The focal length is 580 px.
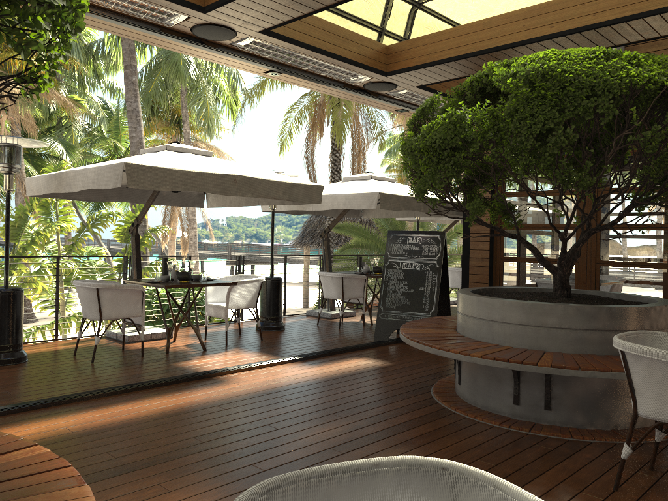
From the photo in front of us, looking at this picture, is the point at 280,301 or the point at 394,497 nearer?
the point at 394,497

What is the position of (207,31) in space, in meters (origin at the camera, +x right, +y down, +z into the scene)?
(-1.04, -1.72, 4.79)

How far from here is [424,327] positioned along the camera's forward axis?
493 centimetres

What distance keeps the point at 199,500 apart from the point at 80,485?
1.20 metres

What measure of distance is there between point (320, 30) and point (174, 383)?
3.39 meters

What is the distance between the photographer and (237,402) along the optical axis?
14.5 ft

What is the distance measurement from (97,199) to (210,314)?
2014 mm

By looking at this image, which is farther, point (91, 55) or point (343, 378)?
point (91, 55)

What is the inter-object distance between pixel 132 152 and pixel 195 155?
8.33m

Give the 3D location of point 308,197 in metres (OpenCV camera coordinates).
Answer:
(-0.29, -0.47, 6.43)

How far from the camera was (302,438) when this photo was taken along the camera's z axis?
3646 mm

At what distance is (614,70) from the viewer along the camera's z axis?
3443 mm

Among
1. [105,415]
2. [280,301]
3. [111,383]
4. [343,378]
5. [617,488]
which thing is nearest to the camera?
[617,488]

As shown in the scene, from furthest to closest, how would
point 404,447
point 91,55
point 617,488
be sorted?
1. point 91,55
2. point 404,447
3. point 617,488

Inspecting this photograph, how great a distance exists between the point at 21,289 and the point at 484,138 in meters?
4.57

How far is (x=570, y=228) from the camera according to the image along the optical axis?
746cm

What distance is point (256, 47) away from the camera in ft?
16.7

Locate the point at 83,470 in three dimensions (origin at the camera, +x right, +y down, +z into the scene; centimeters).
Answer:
(-133, 123, 308)

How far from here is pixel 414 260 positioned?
7207mm

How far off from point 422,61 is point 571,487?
4.08m

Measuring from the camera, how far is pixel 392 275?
7289 millimetres

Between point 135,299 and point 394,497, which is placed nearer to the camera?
point 394,497

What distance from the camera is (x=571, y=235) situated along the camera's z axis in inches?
156
